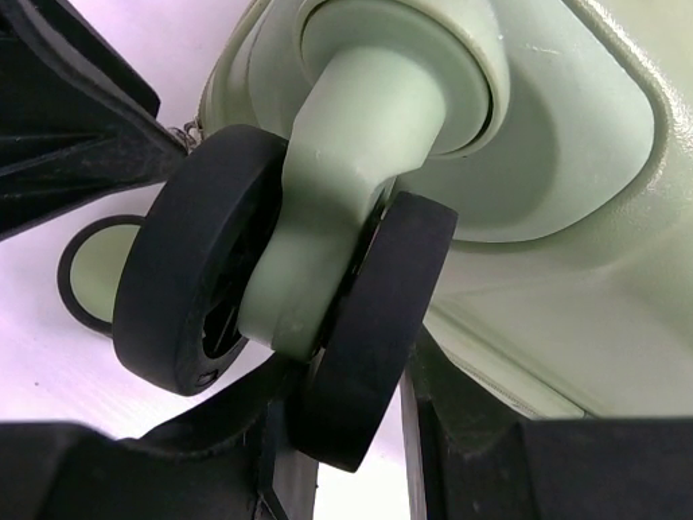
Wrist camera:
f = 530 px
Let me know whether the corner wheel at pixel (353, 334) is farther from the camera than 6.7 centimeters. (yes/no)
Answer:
yes
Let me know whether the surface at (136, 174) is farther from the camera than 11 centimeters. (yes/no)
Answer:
yes
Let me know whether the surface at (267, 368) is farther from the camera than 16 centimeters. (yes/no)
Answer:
no
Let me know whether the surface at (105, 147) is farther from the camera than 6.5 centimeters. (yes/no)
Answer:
yes
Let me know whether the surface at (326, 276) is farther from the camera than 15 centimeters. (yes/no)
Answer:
no
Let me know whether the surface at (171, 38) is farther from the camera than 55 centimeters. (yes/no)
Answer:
no
